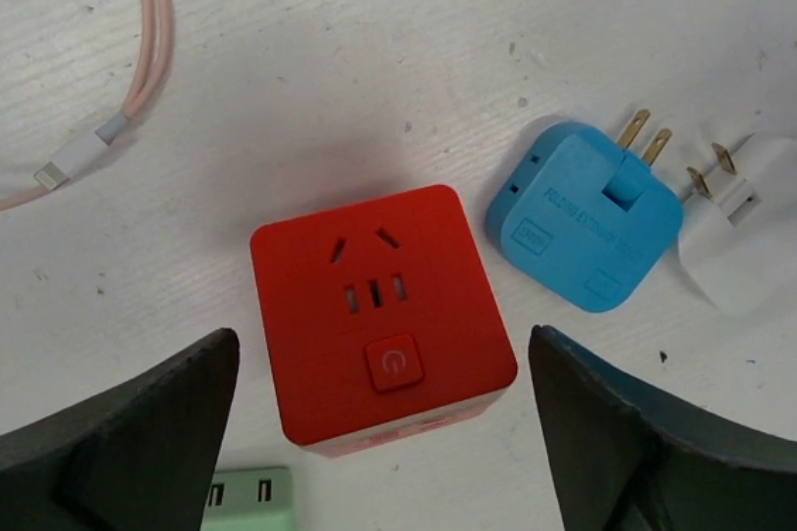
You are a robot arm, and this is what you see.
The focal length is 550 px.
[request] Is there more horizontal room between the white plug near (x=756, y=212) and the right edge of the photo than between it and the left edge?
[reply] no
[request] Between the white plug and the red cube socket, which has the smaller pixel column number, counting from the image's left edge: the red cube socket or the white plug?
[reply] the red cube socket
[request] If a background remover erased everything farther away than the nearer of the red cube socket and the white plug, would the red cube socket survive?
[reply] yes
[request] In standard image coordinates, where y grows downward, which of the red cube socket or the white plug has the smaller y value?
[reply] the white plug
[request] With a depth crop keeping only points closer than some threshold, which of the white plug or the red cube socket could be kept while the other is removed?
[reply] the red cube socket
